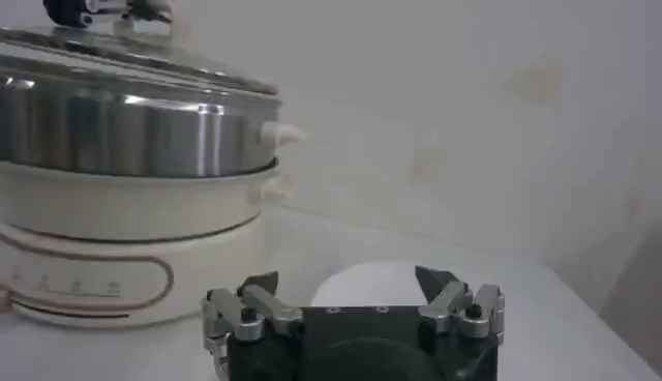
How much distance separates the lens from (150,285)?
29.8 centimetres

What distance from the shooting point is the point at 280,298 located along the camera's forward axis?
15.75 inches

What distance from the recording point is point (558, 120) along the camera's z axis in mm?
586

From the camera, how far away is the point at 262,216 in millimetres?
397

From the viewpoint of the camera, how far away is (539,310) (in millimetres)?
452

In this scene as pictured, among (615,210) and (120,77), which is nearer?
(120,77)

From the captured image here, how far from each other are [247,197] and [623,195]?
0.66 metres

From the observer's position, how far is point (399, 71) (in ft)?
2.00

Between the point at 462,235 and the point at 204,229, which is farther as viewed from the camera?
the point at 462,235

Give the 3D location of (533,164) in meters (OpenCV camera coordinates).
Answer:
(0.365, -0.057, 0.611)

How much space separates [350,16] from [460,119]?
27.3 cm

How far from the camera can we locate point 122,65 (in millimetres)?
253

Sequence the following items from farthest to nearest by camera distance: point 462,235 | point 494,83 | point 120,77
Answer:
point 462,235, point 494,83, point 120,77

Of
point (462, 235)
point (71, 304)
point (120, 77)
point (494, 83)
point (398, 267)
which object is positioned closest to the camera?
point (120, 77)

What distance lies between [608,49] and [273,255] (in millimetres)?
635

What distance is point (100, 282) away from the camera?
281 mm

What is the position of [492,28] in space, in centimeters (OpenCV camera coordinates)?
(27.1, -28.3, 56.7)

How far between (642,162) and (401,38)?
1.551ft

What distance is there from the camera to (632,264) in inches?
24.77

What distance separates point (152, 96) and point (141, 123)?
0.073ft

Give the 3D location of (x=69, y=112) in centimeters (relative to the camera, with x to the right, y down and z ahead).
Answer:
(-19.1, -6.0, 24.2)

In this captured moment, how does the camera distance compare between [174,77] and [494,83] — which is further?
[494,83]

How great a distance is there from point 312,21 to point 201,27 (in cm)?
22.8
